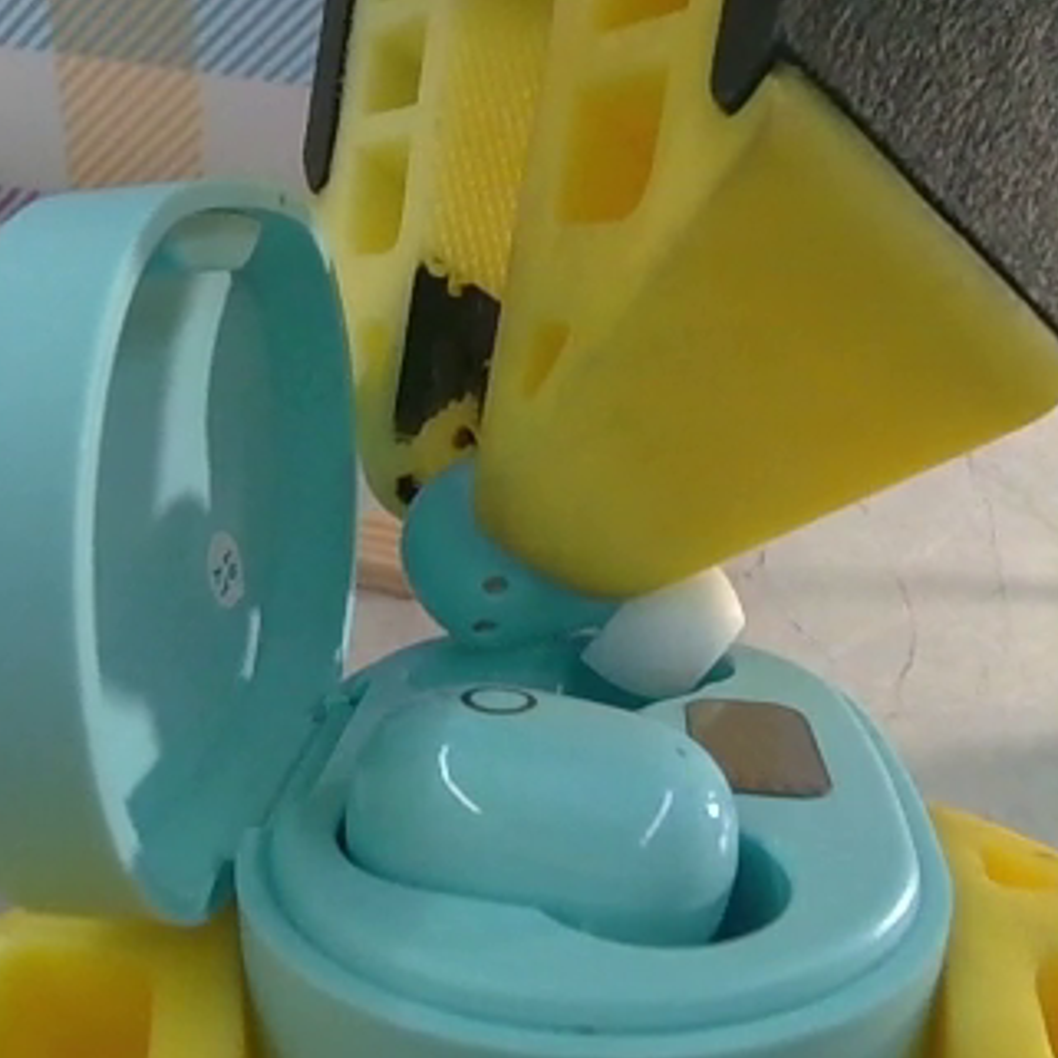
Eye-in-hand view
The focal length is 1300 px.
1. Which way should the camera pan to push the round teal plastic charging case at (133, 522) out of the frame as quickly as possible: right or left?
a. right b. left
a.
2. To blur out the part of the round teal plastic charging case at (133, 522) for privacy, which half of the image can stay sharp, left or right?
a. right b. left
a.
